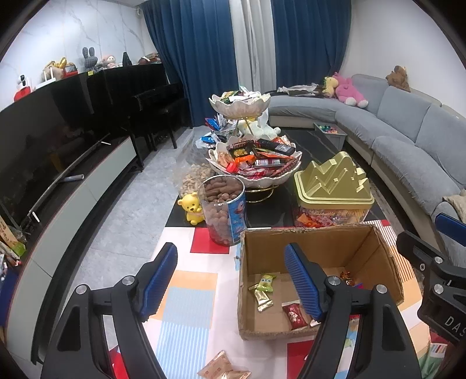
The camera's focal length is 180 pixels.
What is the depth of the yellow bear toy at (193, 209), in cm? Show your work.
True size ≈ 8.4 cm
Edge pixels: (185, 195), (200, 222)
Size in pixels = √((200 - 185)² + (222 - 195)²) = 31 px
Depth = focal length · true size / size in pixels = 180 · 8.4 / 31 = 48.8 cm
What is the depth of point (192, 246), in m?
0.428
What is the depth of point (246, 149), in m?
0.563
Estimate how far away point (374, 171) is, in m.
1.116
